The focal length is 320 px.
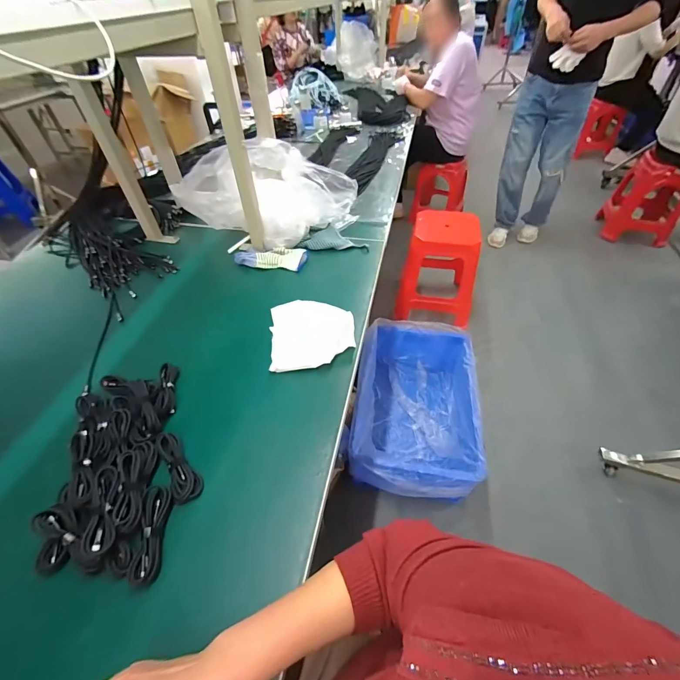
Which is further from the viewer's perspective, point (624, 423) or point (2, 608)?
point (624, 423)

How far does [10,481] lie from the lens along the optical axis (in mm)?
515

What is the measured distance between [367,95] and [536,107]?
95.2 centimetres

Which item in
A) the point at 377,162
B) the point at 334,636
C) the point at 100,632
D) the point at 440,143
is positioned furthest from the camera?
the point at 440,143

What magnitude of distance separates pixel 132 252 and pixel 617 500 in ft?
5.73

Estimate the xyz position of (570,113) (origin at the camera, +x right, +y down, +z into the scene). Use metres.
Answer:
(1.201, -1.181, 1.684)

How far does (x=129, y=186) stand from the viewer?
831 millimetres

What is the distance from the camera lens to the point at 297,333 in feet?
2.10

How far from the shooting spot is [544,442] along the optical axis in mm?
1319

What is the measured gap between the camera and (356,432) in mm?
1078

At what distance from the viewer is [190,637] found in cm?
39.1

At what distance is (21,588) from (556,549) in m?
1.46

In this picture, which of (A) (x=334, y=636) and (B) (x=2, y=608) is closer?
(A) (x=334, y=636)

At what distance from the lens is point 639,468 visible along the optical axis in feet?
3.77

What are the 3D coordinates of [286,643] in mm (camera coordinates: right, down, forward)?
(-47, 268, 285)

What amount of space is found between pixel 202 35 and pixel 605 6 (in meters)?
1.85

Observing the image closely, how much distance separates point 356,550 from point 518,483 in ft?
4.04

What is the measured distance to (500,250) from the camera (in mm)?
2272

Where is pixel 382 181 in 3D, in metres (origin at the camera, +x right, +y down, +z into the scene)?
(0.152, -0.566, 1.153)

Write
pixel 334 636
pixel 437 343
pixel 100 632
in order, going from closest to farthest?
pixel 334 636 < pixel 100 632 < pixel 437 343

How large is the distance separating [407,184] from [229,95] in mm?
2025

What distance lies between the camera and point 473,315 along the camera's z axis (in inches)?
67.54

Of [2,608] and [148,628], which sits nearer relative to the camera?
[148,628]
